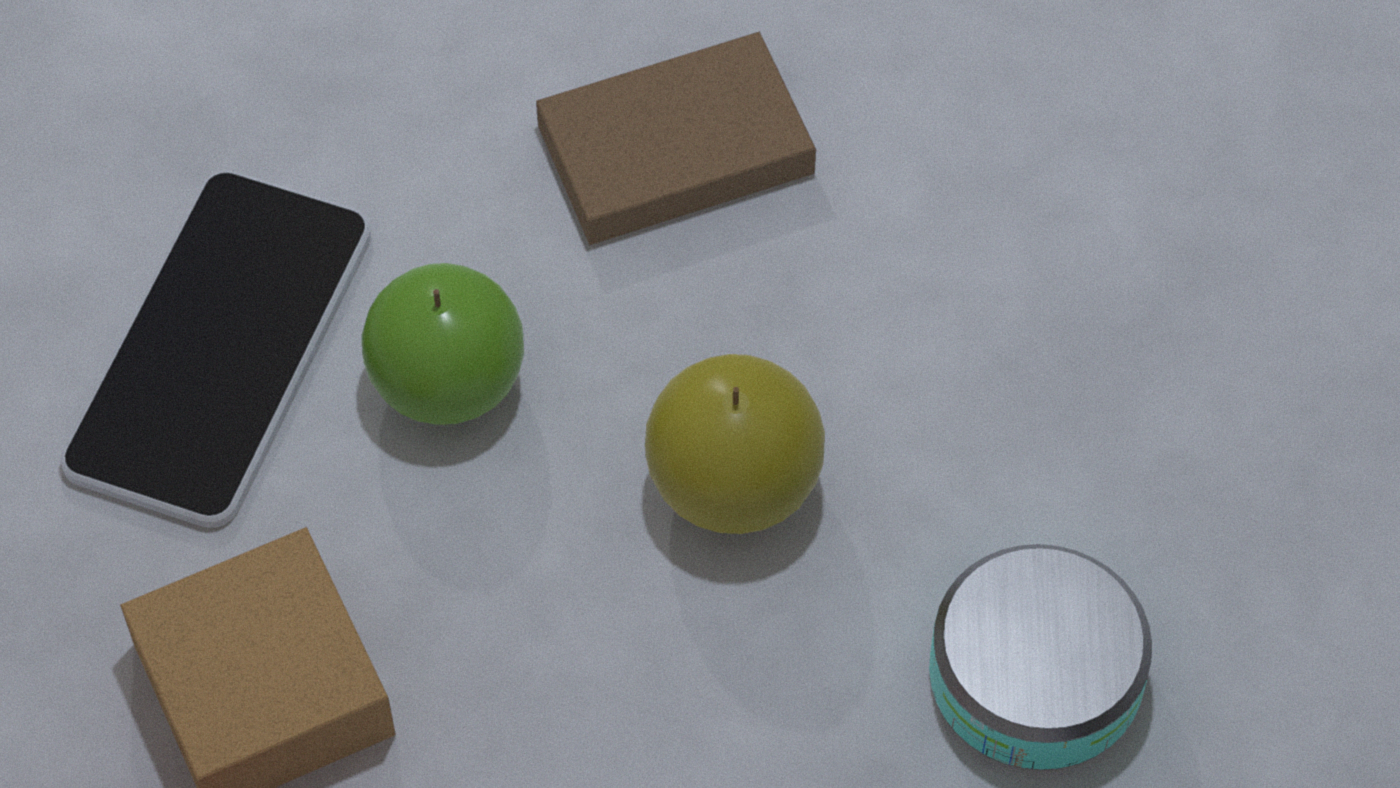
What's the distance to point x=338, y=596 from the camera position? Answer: It's 1.28 m away.
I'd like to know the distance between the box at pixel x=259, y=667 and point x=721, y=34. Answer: Straight line: 0.37 m.
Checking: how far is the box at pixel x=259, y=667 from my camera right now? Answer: Its depth is about 1.27 m.
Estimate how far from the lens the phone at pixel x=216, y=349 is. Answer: Close to 1.37 m.
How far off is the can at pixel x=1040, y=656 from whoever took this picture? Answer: It's about 1.27 m away.
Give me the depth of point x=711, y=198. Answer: Depth: 1.41 m.
